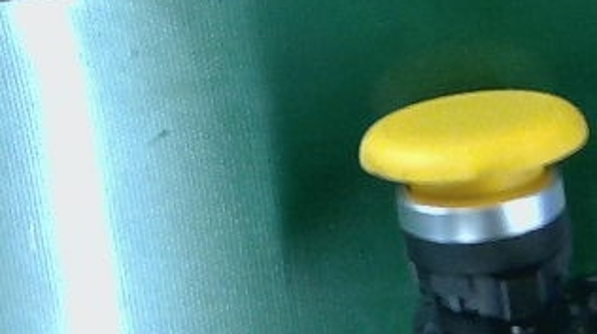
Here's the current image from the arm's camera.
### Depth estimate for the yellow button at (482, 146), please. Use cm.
Around 15.2 cm

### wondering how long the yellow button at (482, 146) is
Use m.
Around 0.042 m

